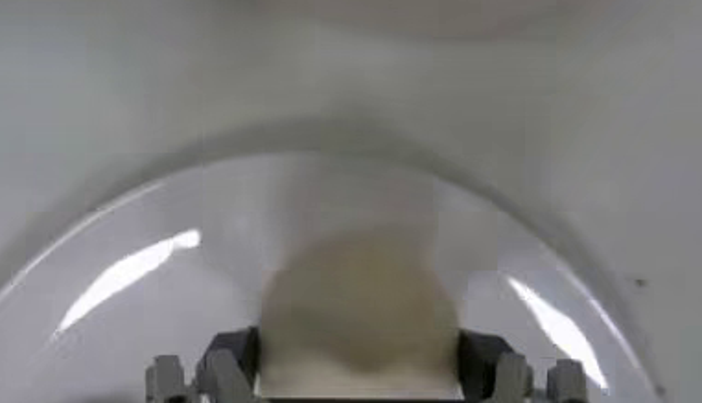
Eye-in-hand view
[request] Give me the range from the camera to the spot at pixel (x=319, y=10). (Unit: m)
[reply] 0.30 m
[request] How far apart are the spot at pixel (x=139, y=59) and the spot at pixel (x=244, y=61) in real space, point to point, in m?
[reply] 0.05 m
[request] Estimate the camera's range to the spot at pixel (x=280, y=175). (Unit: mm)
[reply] 261 mm
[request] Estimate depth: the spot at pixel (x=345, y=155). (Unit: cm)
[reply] 26 cm
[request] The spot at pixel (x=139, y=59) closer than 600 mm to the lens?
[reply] yes
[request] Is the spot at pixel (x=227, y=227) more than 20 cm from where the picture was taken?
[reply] yes
